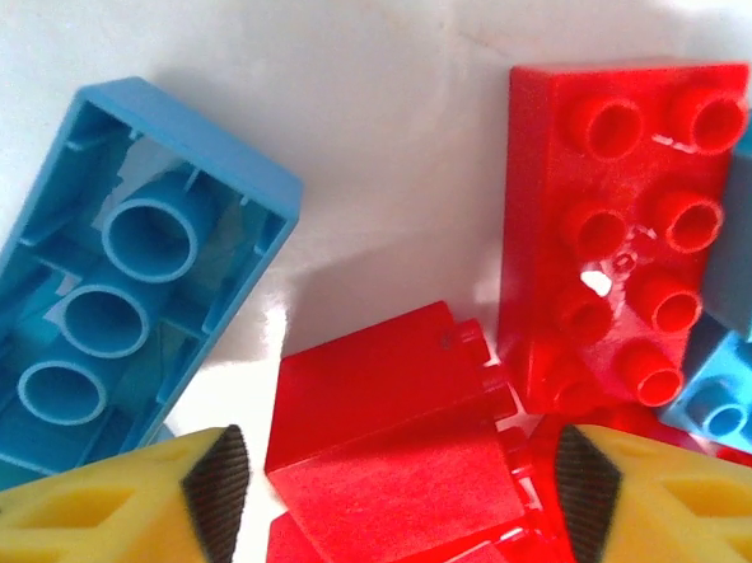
The arm's lateral step to align the jaws with the upturned light-blue lego located at 126,290 is 42 millimeters to the left.
To line the gripper up with the tipped red lego located at 392,431 in its own frame, it must move 13 millimeters up.
Relative to where the jaws point in the wrist view, the upturned light-blue lego located at 126,290 is 36 millimeters up.
